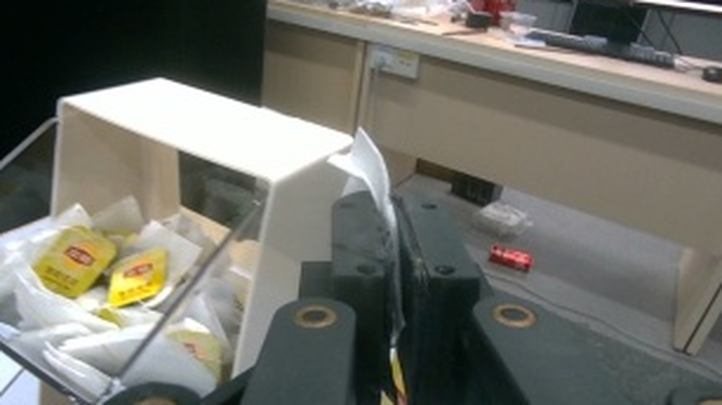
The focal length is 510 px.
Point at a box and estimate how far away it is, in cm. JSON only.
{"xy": [224, 161], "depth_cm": 20.8}
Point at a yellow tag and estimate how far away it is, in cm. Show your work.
Location: (78, 255)
Edges: (53, 244), (95, 278)
Apparent span = sqrt((95 - 53)**2 + (278 - 244)**2) = 54 px
True span ~ 2.6 cm
Distance = focal length * true span / apparent span = 510 * 2.6 / 54 = 24.6 cm
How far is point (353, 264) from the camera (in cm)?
8.2
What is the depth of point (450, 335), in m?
0.077
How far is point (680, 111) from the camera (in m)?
1.236
